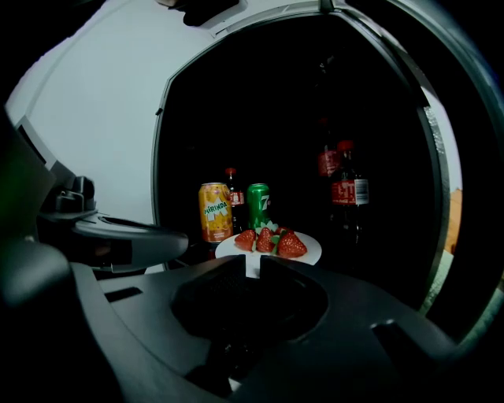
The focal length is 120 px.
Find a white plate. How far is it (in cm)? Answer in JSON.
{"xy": [308, 254], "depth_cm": 13.2}
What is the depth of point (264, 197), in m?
0.273
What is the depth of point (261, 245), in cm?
15.4
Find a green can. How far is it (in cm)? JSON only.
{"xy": [257, 207], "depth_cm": 27.4}
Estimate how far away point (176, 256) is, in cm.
9.4
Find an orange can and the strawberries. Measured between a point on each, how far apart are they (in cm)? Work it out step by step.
Orange can: at (214, 212), depth ≈ 20.3 cm
Strawberries: at (271, 242), depth ≈ 15.3 cm
Offset across the image ≈ 9.9 cm
Depth offset = 20.3 - 15.3 = 5.0 cm
Distance = sqrt(offset across the image^2 + depth offset^2) = sqrt(9.9^2 + 5.0^2) = 11.1 cm
